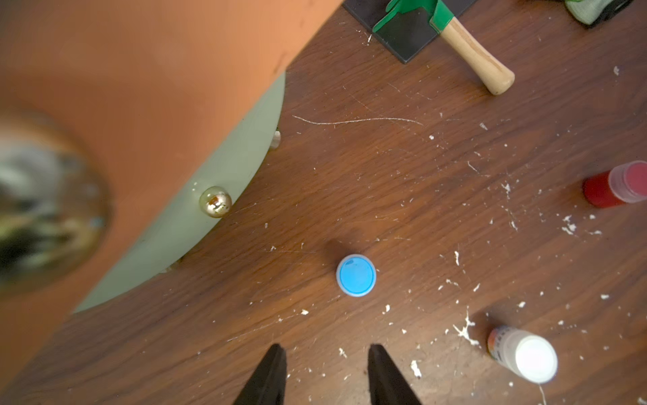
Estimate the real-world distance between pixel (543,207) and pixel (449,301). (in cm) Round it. Best guess: 14 cm.
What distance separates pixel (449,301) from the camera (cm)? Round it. 22 cm from the camera.
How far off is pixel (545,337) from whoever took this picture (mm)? That's 216 mm.
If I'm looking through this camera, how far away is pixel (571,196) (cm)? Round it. Approximately 24 cm.
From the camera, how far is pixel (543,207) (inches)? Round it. 9 in.
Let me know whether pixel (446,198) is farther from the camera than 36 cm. no
